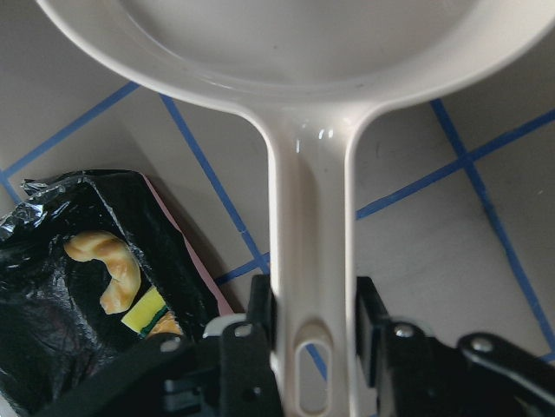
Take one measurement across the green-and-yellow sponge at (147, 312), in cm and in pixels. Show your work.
True size ≈ 3.0 cm
Endpoints: (137, 303), (157, 321)
Apparent size = √((157 - 137)² + (321 - 303)²) = 27 px
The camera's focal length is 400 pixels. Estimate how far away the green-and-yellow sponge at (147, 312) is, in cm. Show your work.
Distance from the camera = focal length × true size / apparent size = 400 × 3.0 / 27 = 44.4 cm
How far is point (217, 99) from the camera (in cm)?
15.7
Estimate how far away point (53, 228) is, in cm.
44.1
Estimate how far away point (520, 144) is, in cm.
38.0
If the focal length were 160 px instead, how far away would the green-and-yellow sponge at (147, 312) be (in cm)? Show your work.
Distance from the camera = focal length × true size / apparent size = 160 × 3.0 / 27 = 17.8 cm
